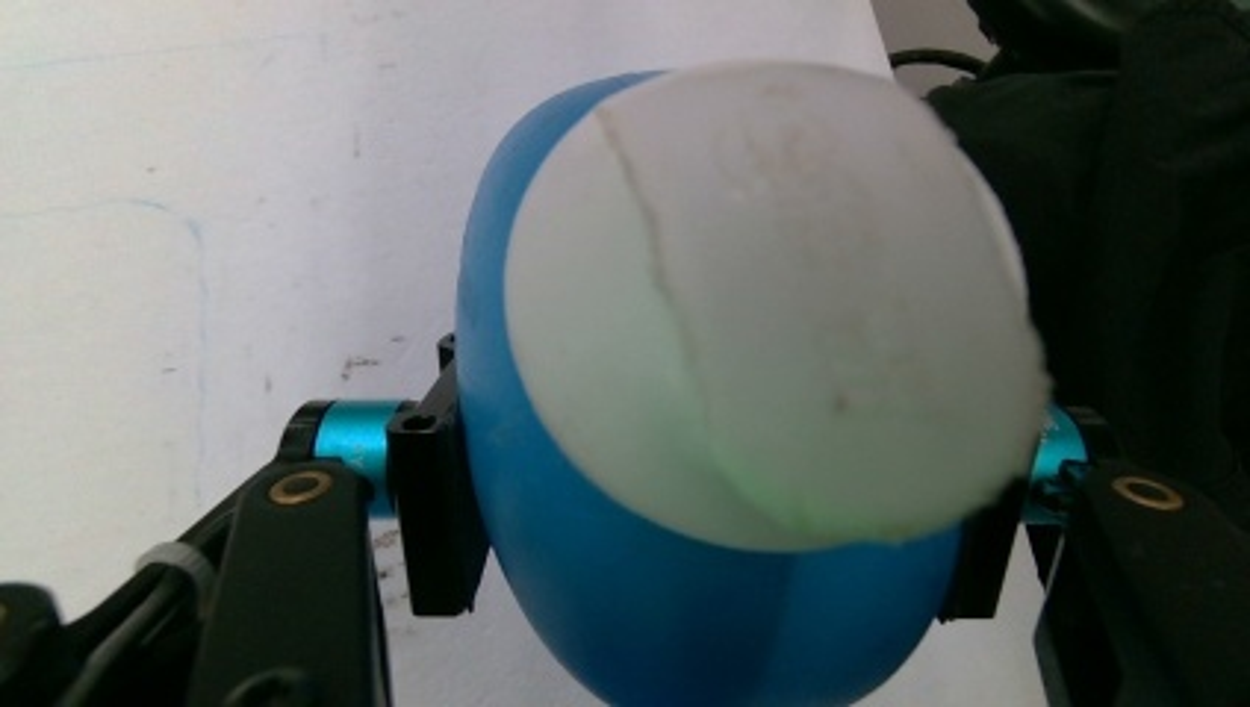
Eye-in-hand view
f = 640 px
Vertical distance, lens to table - 9.5 inches
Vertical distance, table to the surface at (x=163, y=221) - 0.0 inches
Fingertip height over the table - 5.1 inches
